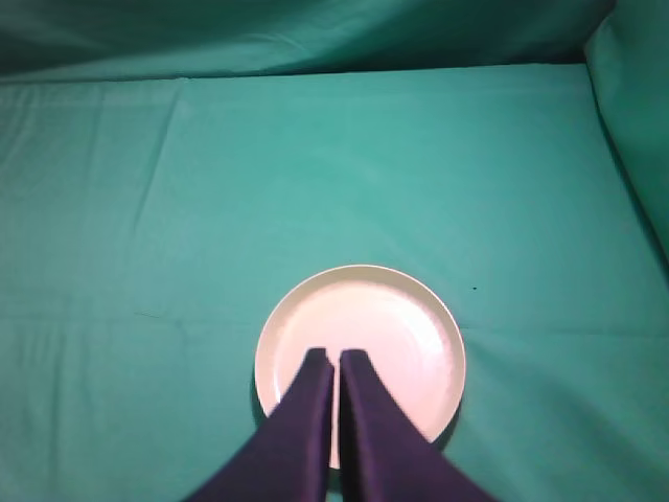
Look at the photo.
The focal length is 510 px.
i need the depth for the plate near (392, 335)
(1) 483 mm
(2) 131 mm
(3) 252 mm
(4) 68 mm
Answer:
1
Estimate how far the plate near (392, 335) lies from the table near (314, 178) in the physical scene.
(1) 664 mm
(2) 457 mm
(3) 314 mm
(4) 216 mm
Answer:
4
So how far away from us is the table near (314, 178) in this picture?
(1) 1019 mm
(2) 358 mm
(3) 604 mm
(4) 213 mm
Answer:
3
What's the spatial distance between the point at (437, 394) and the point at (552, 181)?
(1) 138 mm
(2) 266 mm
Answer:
2
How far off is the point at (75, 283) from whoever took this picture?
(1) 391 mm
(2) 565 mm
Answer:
2
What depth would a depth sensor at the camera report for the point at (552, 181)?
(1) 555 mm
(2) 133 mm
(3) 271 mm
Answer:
1
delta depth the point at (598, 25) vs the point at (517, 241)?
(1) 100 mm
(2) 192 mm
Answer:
1
